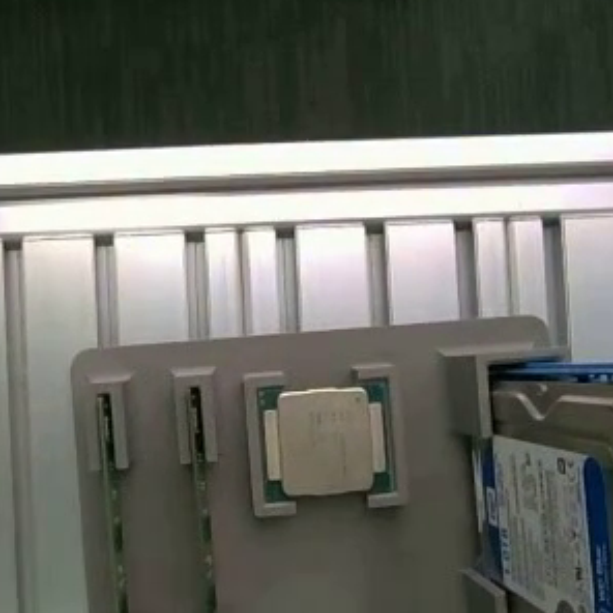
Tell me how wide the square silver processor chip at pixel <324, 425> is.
I'd estimate 1.5 in.
